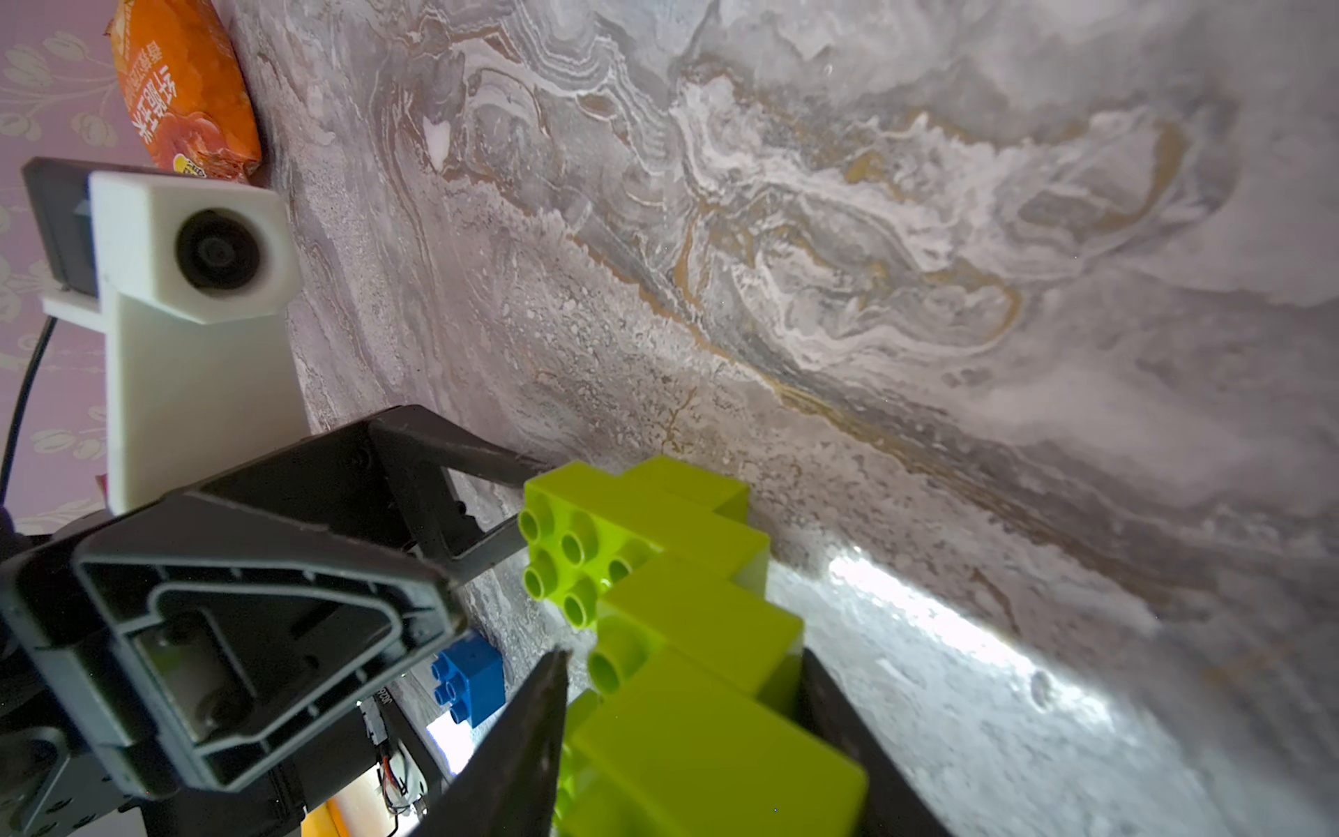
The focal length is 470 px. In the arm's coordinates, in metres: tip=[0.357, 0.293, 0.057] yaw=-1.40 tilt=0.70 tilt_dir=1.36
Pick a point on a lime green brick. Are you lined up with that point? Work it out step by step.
Lime green brick: at (671, 605)
Spot straight below the gripper: (773, 576)
Gap right in the picture ≈ 0.003 m
Gap up in the picture ≈ 0.019 m (measured parallel to the ground, though from here the point appears below the landing spot)
Picture right, in the arm's axes = (cos(yaw), sin(yaw)) = (cos(-1.40), sin(-1.40)) = (0.170, -0.985)
Picture up, in the arm's axes = (-sin(yaw), cos(yaw)) = (0.985, 0.170)
Move = gap right × picture right + gap up × picture up = 0.003 × (0.170, -0.985) + 0.019 × (0.985, 0.170) = (0.019, 0.000) m
Target = tip + move = (0.357, 0.293) + (0.019, 0.000) = (0.376, 0.293) m
Length of the move = √(0.019² + 0.000²) = 0.019 m
Lined up (within 0.02 m)? 0.019 < 0.02, so yes
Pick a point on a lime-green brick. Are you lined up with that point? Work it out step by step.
Lime-green brick: at (699, 765)
Spot straight below the gripper: (773, 576)
Gap right in the picture ≈ 0.021 m (measured parallel to the ground, though from here the point appears left of the landing spot)
Gap up in the picture ≈ 0.013 m (measured parallel to the ground, though from here the point appears below the landing spot)
Picture right, in the arm's axes = (cos(yaw), sin(yaw)) = (cos(-1.40), sin(-1.40)) = (0.170, -0.985)
Picture up, in the arm's axes = (-sin(yaw), cos(yaw)) = (0.985, 0.170)
Move = gap right × picture right + gap up × picture up = 0.021 × (0.170, -0.985) + 0.013 × (0.985, 0.170) = (0.016, -0.018) m
Target = tip + move = (0.357, 0.293) + (0.016, -0.018) = (0.373, 0.275) m
Length of the move = √(0.016² + (-0.018)²) = 0.024 m
Lined up (within 0.02 m)? 0.024 ≥ 0.02, so no
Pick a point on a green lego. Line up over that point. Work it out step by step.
Green lego: at (597, 521)
Spot straight below the gripper: (773, 576)
Gap right in the picture ≈ -0.027 m
Gap up in the picture ≈ 0.022 m
Picture right, in the arm's axes = (cos(yaw), sin(yaw)) = (cos(-1.40), sin(-1.40)) = (0.170, -0.985)
Picture up, in the arm's axes = (-sin(yaw), cos(yaw)) = (0.985, 0.170)
Move = gap right × picture right + gap up × picture up = -0.027 × (0.170, -0.985) + 0.022 × (0.985, 0.170) = (0.017, 0.030) m
Target = tip + move = (0.357, 0.293) + (0.017, 0.030) = (0.374, 0.323) m
Length of the move = √(0.017² + 0.030²) = 0.034 m
Lined up before moving (within 0.02 m)? 0.034 ≥ 0.02, so no
